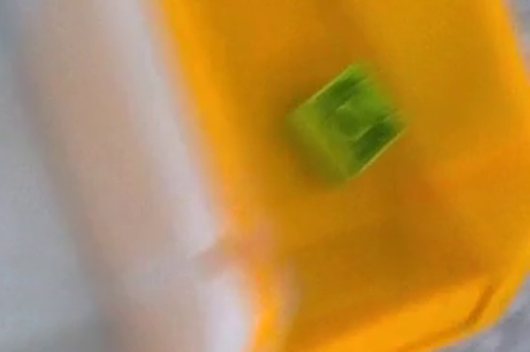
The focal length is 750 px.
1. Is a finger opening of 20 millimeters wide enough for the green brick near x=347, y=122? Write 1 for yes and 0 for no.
0
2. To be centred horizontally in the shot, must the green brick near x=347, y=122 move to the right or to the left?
left
